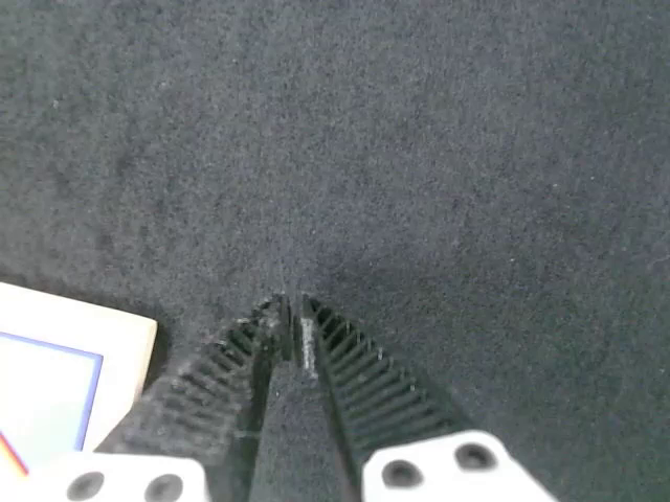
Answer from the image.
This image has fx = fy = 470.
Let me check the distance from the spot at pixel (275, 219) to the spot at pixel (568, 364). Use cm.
9.9 cm

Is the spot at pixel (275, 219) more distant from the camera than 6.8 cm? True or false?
true

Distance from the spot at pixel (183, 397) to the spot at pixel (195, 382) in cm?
0.5 cm

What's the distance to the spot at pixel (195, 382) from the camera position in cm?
9.4 cm

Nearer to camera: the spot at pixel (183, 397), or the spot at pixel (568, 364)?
the spot at pixel (183, 397)

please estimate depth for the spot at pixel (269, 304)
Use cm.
12.2 cm

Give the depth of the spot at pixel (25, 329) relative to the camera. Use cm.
13.1 cm

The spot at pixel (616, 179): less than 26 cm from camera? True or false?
true

